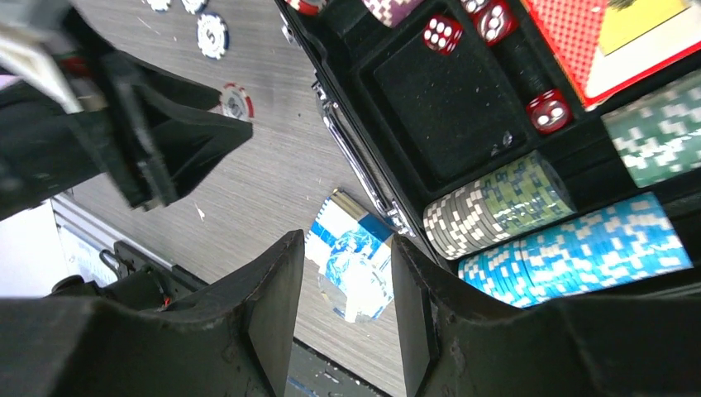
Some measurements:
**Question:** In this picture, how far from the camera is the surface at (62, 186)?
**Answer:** 18.9 centimeters.

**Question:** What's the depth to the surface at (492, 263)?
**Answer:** 21.6 centimeters.

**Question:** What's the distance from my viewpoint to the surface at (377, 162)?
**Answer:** 24.1 centimeters.

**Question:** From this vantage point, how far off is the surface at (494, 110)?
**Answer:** 22.0 centimeters.

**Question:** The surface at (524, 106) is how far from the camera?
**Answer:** 20.1 centimeters.

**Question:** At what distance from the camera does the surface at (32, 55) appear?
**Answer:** 13.8 centimeters.

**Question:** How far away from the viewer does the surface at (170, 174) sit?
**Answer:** 22.7 centimeters.

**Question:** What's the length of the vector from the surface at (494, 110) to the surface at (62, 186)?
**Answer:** 25.0 centimeters.

